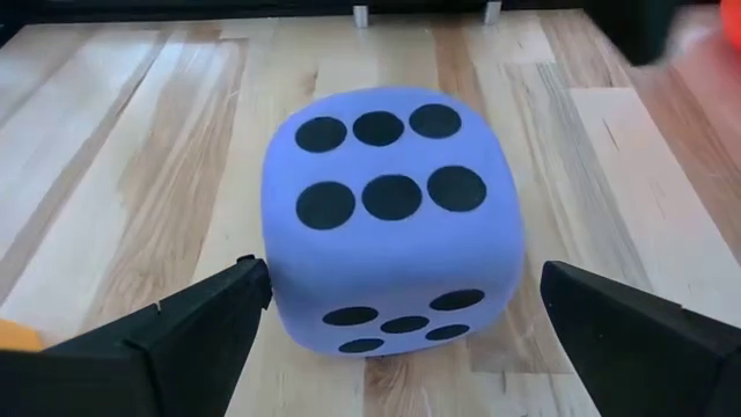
gripper line to the purple die, vertical (wrist cam) (centimetres; count up as positive): 1.5
sideways offset of the purple die from fingertips (centimetres; count right as positive): -0.4
